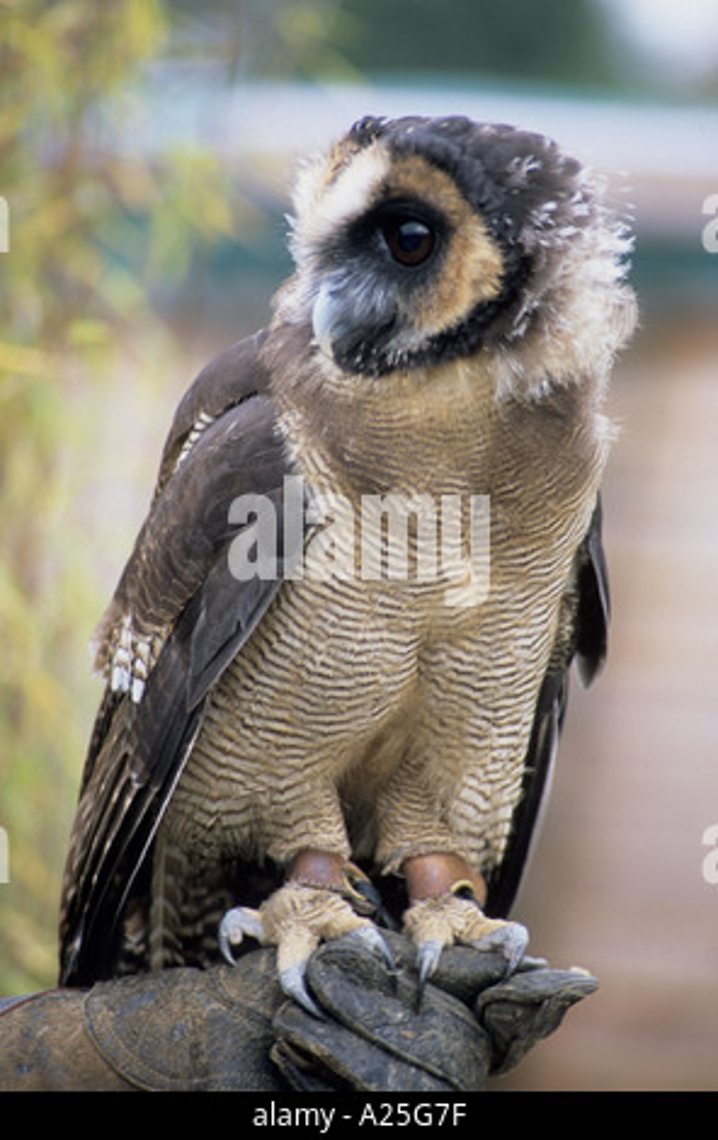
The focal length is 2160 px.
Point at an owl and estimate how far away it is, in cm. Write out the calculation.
Position in the image: (360, 576)
Endpoints: (229, 954), (520, 132)
Size in the image = √((520 − 229)² + (954 − 132)²) = 872 px
Real size ≈ 38.0 cm
Distance from the camera = focal length × real size ÷ size in the image = 2160 × 38.0 ÷ 872 = 94.1 cm
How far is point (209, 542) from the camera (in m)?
0.953
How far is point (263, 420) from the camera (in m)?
0.940
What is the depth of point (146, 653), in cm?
98.2
